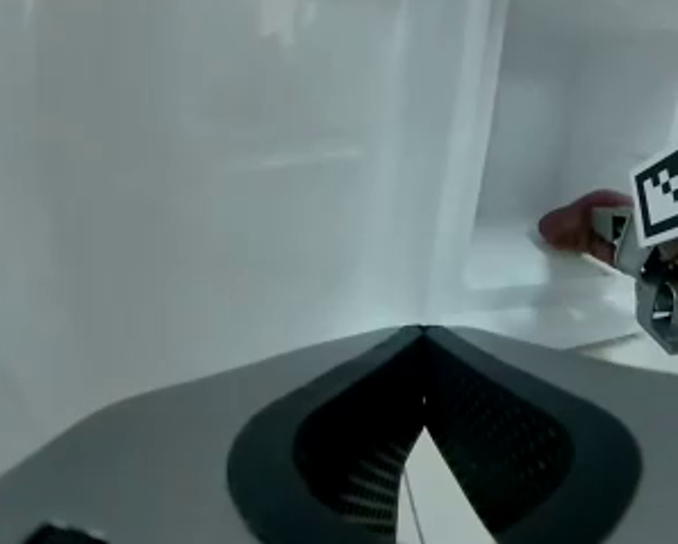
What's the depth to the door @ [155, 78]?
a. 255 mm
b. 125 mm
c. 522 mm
b

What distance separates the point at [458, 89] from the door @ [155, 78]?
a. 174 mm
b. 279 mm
a

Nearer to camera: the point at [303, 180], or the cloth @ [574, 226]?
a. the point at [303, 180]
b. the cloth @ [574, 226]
a

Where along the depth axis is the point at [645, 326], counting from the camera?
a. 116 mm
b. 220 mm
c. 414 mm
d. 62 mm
b

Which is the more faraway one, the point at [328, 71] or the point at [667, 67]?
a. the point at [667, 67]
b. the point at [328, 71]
a

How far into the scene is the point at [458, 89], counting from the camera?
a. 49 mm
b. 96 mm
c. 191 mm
c

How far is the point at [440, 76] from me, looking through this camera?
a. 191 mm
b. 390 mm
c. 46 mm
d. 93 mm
a

